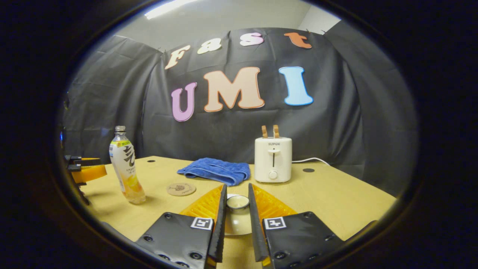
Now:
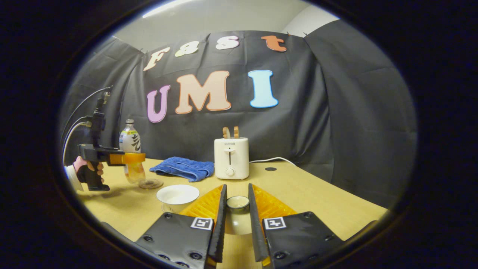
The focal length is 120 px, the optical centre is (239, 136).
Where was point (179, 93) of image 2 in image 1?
[208, 90]
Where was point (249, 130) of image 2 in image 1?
[285, 129]
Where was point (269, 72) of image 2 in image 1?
[301, 69]
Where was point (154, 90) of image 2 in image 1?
[179, 88]
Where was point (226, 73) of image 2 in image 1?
[256, 69]
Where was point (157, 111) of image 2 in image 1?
[183, 109]
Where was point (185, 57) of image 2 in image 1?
[209, 54]
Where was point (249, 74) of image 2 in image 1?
[280, 70]
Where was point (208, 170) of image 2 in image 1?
[246, 173]
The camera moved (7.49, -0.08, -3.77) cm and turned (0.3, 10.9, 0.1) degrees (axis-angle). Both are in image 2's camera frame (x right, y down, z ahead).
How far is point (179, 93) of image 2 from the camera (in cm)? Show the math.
In image 1: (208, 90)
Lens distortion: too large to triangulate
Estimated depth ≈ 75.3 cm
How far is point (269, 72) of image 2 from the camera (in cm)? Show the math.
In image 1: (301, 69)
Lens distortion: too large to triangulate
Estimated depth ≈ 70.6 cm
